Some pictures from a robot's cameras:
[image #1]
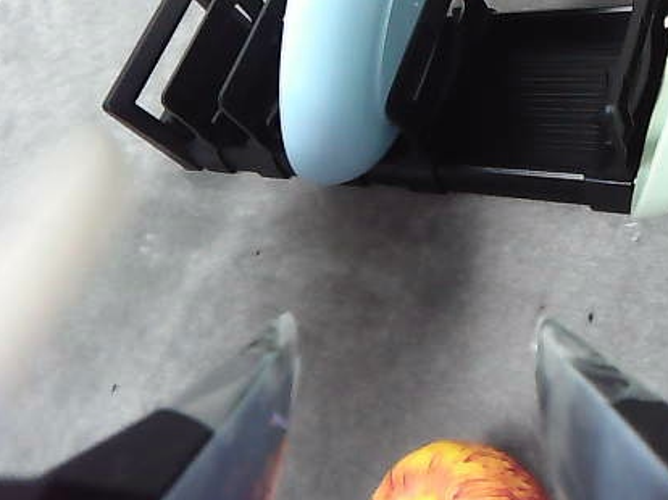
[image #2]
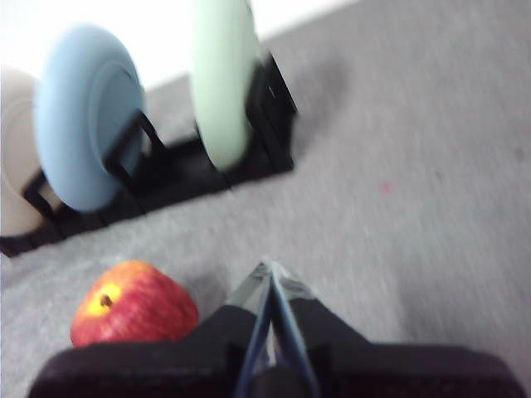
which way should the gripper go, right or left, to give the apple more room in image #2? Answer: Right
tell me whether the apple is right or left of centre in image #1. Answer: Right
